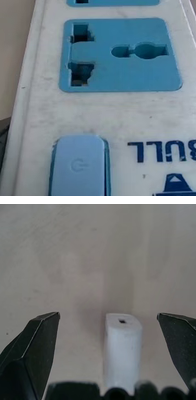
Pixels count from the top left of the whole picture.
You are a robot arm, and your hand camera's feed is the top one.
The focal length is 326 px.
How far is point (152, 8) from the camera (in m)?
0.11
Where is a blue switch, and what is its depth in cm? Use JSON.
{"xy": [79, 178], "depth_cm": 6.5}
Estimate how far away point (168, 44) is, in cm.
9.5
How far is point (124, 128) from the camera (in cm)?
7.6
